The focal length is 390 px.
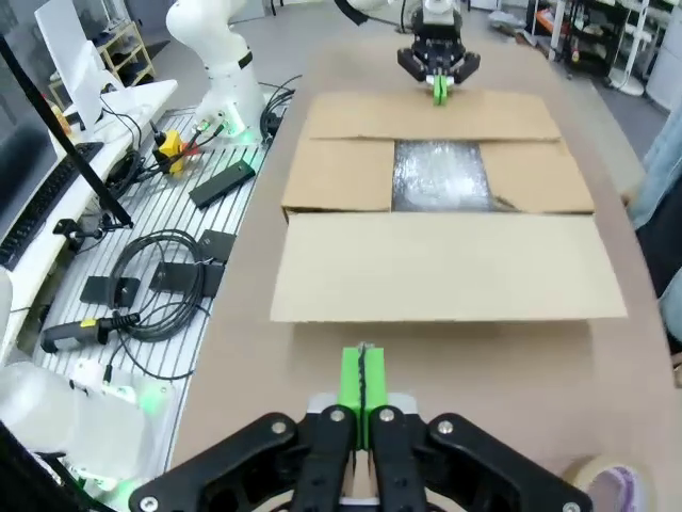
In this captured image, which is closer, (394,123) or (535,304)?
(535,304)

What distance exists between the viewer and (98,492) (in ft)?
1.443

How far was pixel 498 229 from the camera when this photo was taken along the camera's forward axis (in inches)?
14.34

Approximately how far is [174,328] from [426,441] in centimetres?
60.9

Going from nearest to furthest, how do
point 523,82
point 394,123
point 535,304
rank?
point 535,304 < point 394,123 < point 523,82

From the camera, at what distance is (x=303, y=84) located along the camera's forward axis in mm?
757

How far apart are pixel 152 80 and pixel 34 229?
2.754m

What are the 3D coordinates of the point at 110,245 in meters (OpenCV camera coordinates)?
(-0.530, -0.044, 0.761)

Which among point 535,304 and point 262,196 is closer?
point 535,304

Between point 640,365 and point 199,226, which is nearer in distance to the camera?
point 640,365

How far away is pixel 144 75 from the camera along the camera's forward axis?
2779 mm

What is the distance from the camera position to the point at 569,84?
2.204 meters

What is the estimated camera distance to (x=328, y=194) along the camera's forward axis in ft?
1.349

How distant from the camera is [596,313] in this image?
0.960ft

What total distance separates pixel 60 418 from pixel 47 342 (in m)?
0.353

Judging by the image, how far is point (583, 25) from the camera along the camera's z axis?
1.926 meters

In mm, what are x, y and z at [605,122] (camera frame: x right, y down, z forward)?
(1719, -931, 1939)

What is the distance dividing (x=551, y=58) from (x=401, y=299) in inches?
123.00

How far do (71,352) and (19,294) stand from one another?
0.216m

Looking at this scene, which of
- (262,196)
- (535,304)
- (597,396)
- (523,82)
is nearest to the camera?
(535,304)

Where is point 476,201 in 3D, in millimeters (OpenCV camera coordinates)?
(147, -70, 395)

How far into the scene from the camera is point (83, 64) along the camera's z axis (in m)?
0.812

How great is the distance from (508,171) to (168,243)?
64.8 cm
